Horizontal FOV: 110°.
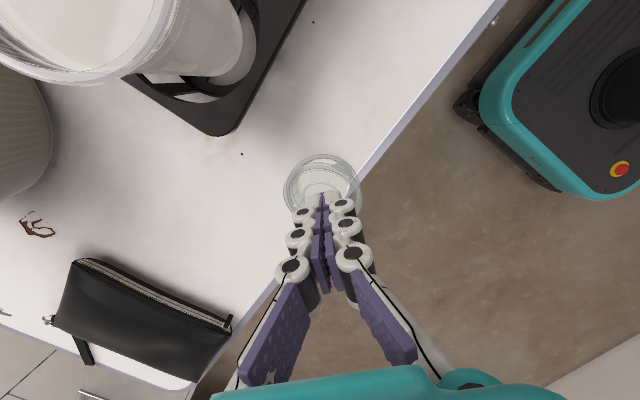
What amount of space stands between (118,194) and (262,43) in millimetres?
204

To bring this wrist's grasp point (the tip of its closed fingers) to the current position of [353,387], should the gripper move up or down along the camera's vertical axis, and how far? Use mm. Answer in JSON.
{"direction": "down", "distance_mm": 23}

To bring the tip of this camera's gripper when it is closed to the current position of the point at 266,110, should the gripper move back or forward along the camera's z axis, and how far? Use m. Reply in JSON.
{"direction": "forward", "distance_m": 0.039}

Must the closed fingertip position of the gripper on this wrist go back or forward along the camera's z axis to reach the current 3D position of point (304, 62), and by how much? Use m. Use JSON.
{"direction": "forward", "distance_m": 0.026}

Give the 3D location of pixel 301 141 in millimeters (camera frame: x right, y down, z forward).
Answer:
(-16, -51, 197)

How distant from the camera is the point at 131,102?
0.619 feet

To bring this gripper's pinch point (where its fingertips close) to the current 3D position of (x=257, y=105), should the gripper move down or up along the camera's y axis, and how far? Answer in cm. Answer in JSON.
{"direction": "up", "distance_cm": 8.9}

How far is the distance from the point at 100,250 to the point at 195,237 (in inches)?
4.28

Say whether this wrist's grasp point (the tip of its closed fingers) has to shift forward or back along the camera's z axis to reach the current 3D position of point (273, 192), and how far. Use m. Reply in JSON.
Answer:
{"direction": "forward", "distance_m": 0.065}

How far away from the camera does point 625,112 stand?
548 mm

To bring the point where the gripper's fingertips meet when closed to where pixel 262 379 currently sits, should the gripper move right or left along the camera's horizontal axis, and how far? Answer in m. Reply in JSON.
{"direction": "left", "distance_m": 0.020}

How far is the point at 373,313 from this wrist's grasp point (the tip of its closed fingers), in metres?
0.085

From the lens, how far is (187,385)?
32.5cm

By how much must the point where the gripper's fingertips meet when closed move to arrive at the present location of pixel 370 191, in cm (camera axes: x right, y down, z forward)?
(20.8, -4.7, 79.9)

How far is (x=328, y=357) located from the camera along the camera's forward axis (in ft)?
4.349

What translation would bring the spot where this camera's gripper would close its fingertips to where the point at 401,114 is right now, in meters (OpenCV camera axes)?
(0.064, -0.082, 0.038)

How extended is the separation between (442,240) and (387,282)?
330mm

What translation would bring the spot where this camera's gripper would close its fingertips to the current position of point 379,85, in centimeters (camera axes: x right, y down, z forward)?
(4.3, -10.2, 3.1)

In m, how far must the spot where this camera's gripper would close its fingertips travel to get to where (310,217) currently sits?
0.021

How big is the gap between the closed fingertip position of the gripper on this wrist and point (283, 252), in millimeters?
109
